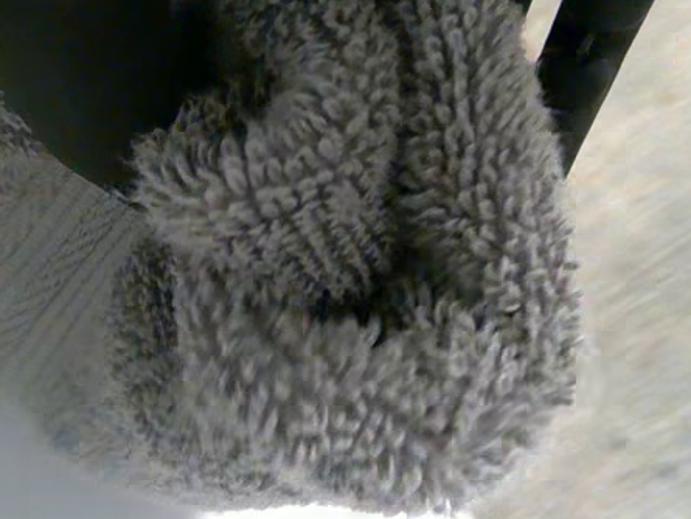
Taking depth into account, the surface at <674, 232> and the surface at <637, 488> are 234 mm apart.
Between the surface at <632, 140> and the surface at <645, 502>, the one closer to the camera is the surface at <645, 502>.
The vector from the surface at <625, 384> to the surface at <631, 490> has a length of 89 mm.
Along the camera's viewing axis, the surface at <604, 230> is 610 mm out.
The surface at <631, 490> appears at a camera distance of 540 mm.
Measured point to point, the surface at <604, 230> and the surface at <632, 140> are 100 mm apart.
